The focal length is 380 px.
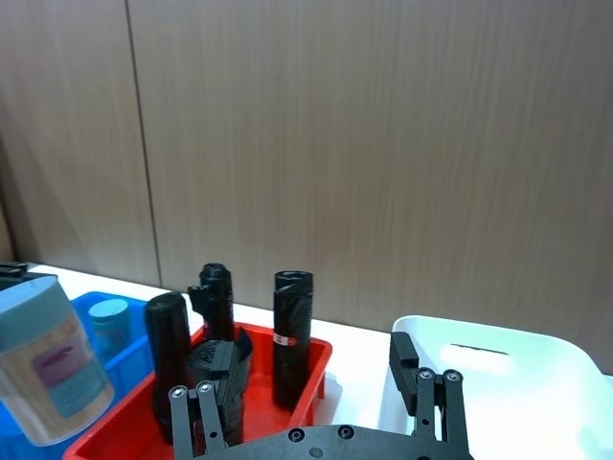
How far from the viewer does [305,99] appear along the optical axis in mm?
554

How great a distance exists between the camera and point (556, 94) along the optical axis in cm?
45.0

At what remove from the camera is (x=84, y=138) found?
0.71 m

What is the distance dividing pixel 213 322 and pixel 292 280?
11.9 centimetres

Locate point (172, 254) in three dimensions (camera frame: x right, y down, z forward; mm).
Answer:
(-253, 46, 723)

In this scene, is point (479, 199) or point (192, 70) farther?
point (192, 70)

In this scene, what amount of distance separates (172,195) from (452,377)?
63.1 centimetres

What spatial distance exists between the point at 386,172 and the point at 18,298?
45.8 cm

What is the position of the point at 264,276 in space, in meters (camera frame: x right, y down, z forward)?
(-0.071, 0.081, 0.669)

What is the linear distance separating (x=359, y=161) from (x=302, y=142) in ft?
0.30

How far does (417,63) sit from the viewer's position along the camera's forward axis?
19.35 inches

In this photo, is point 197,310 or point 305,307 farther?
point 197,310

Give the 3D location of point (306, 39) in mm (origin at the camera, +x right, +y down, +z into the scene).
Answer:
(2, -269, 529)

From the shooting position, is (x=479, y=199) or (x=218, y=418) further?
(x=479, y=199)

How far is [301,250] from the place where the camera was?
0.63 meters

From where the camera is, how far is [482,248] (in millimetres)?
532

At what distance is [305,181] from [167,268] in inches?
13.52

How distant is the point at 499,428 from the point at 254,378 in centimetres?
30.0

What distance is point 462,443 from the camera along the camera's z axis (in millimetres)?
115

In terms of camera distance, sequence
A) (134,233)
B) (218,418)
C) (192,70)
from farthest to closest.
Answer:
(134,233) → (192,70) → (218,418)

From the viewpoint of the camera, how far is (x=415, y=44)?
0.49 m

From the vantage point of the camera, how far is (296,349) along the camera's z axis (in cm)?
43.4

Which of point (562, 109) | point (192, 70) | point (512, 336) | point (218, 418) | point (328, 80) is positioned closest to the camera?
point (218, 418)
